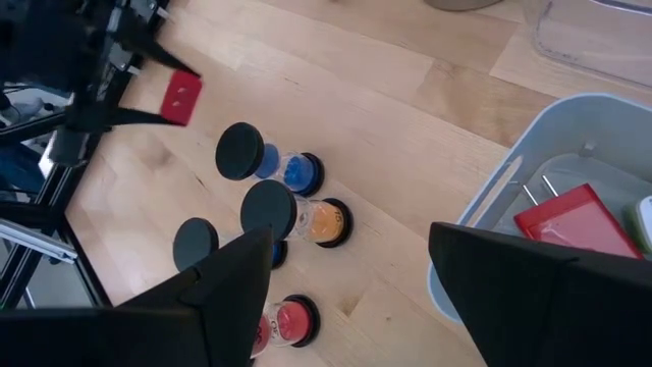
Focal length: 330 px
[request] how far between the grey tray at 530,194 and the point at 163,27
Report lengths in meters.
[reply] 0.582 meters.
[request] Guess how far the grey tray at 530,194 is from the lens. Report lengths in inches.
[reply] 9.2 inches.
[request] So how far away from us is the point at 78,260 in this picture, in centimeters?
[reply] 53.2 centimeters.
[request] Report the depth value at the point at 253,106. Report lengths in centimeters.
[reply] 40.0 centimeters.
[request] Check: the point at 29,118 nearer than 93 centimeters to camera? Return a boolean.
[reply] True
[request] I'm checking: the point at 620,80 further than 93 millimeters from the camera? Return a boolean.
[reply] True
